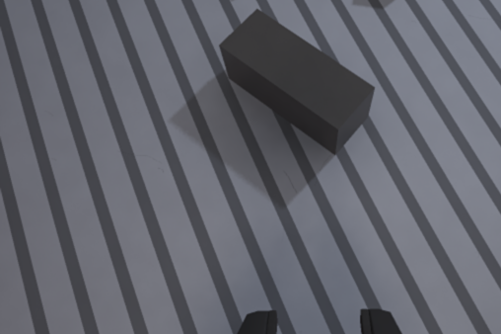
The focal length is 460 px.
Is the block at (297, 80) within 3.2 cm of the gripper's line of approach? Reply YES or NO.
YES
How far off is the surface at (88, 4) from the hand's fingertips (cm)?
38.6
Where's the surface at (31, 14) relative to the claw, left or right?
left
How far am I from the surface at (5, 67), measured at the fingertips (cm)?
37.8
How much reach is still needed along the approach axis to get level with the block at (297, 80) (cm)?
22.3
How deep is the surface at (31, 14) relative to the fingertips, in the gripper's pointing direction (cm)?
32.3
